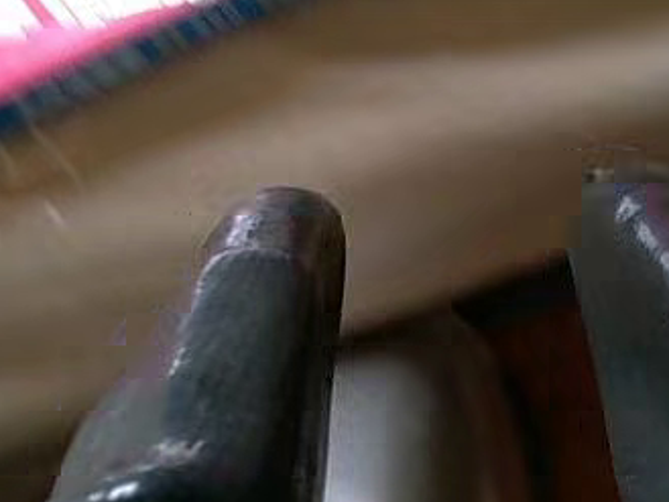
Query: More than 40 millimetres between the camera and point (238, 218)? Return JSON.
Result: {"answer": true}
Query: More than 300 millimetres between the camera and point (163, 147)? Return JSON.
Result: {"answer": false}
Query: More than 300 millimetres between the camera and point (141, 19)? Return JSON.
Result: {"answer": false}
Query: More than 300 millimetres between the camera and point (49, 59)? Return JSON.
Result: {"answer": false}
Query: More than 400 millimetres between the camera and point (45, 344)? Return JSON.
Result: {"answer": false}
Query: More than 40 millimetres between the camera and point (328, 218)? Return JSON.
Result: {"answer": true}
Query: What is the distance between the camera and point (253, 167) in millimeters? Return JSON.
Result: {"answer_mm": 176}
